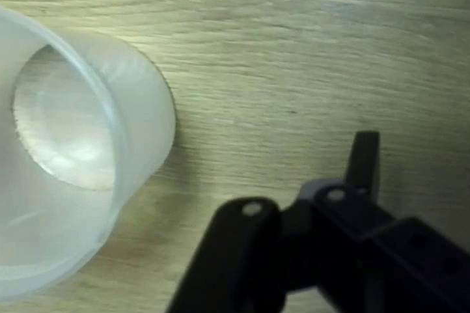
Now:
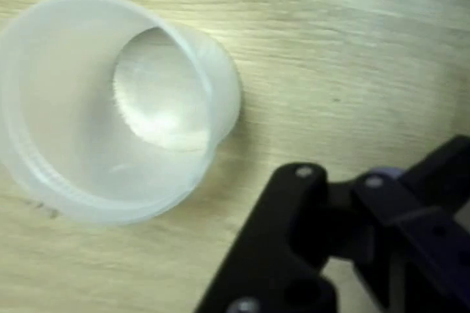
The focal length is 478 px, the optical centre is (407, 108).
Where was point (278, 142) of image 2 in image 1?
[224, 169]
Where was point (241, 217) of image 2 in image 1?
[183, 263]
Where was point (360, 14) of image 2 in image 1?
[315, 5]
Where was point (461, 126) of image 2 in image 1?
[448, 133]
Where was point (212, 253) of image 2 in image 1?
[157, 310]
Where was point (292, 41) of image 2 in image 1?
[234, 43]
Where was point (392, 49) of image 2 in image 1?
[357, 45]
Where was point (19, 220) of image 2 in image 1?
out of view
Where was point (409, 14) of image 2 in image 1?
[374, 1]
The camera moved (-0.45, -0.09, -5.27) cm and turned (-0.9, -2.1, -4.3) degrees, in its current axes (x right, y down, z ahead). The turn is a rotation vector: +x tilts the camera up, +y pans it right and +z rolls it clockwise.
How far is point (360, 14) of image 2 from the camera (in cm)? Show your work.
Same point in image 1: (315, 5)
Lens distortion: small
Without the rotation = (315, 5) rotated by (0.9, 2.1, 4.3) degrees = (341, -8)
Shift in y = -8 - 14 = -22 px
Pixels from centre = -8 - 108 = -116 px
Depth = (focal length · move down - pixels from centre · move ahead) / shift = (478 · (-0.09) - (-116) · (-5.27)) / (-22) = (-43.02 - 611.32) / (-22) = -654.34 / (-22) = 29.7 cm
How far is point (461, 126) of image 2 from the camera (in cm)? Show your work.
Same point in image 1: (448, 133)
Lens distortion: small
Without the rotation = (448, 133) rotated by (0.9, 2.1, 4.3) degrees = (464, 129)
Shift in x = 464 - 461 = 3 px, too small to triangulate
Depth by eye ≈ 30.4 cm
